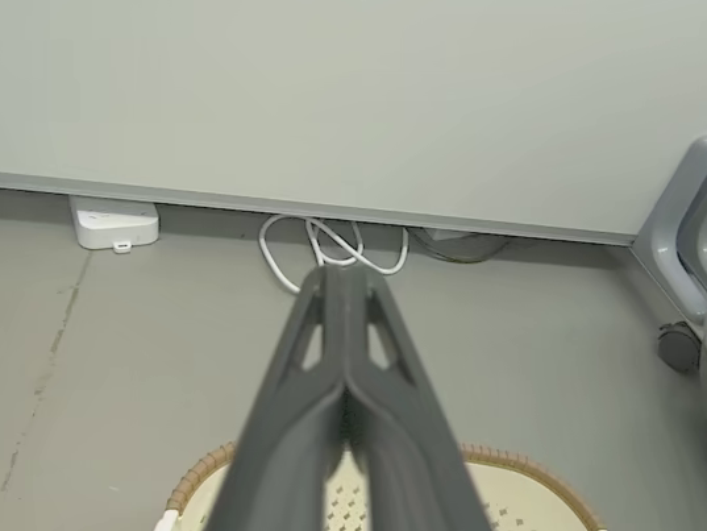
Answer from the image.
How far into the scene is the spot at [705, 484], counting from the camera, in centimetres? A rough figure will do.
69 cm
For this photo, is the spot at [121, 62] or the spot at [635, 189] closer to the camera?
the spot at [121, 62]
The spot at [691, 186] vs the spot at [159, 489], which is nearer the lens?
the spot at [159, 489]
